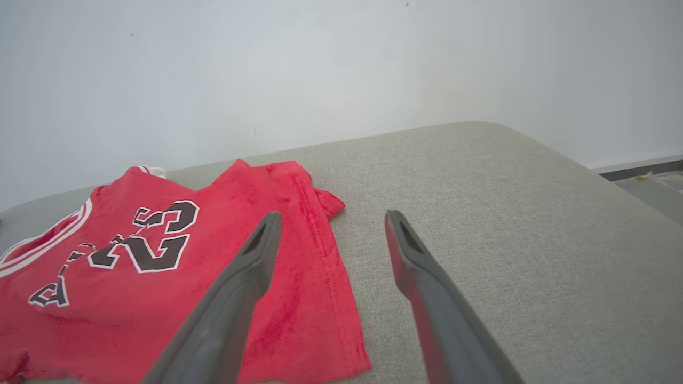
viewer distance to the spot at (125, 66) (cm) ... 55
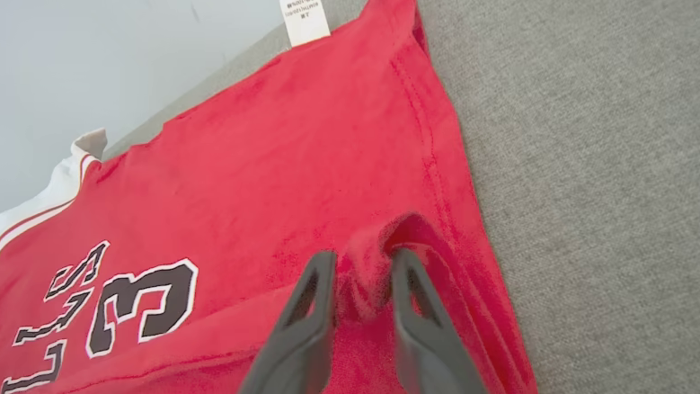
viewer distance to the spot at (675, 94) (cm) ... 15
